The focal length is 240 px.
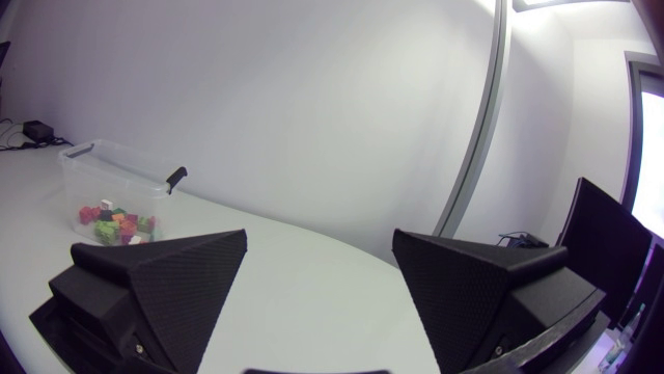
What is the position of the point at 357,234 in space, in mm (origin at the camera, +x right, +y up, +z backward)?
(132, -225, -874)

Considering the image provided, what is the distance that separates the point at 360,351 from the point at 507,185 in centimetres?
108.6

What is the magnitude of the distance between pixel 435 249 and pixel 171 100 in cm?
85.0

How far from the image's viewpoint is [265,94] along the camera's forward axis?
0.703 metres

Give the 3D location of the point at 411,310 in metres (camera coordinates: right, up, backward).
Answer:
(0.231, -0.351, -0.512)

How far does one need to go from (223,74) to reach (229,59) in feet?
0.170

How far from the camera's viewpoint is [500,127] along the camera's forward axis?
84.1 cm

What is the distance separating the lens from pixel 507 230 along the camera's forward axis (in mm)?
1011

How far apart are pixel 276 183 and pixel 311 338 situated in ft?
1.708

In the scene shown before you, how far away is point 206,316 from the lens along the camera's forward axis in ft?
0.207

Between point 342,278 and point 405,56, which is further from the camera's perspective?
point 405,56

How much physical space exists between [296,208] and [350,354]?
54.1 centimetres

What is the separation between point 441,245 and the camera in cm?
6.4

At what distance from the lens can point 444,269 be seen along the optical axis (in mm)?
61

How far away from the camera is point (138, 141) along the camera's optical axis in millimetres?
664

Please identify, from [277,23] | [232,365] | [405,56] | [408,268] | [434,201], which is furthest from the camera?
[434,201]

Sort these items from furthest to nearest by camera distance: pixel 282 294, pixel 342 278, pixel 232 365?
pixel 342 278
pixel 282 294
pixel 232 365

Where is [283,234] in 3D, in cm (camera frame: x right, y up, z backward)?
(-12.3, -18.7, -72.3)

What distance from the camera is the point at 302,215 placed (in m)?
0.822

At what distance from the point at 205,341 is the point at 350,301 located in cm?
50.9

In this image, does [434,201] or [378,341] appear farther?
[434,201]

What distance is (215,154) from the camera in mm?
725

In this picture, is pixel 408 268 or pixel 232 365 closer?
pixel 408 268
